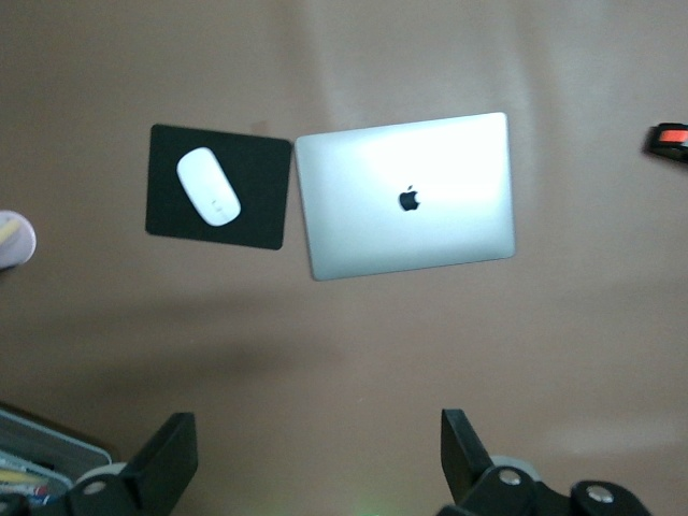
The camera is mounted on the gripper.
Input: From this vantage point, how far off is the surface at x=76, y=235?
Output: about 62.0 cm
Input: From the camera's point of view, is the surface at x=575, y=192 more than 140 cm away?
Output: nope
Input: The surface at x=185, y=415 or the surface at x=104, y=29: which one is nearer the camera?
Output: the surface at x=185, y=415
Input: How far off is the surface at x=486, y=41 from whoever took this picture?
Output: about 58.1 cm
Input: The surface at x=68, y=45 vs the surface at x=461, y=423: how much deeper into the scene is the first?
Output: about 44.6 cm
